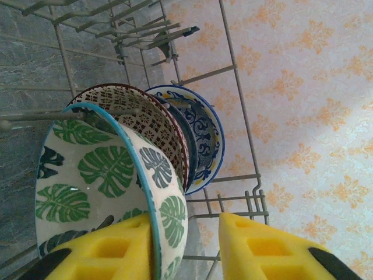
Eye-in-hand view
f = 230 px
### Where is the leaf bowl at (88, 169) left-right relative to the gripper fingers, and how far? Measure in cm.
Looks like 7.5 centimeters left.

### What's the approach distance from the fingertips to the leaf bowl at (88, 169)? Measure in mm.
It's 74 millimeters.

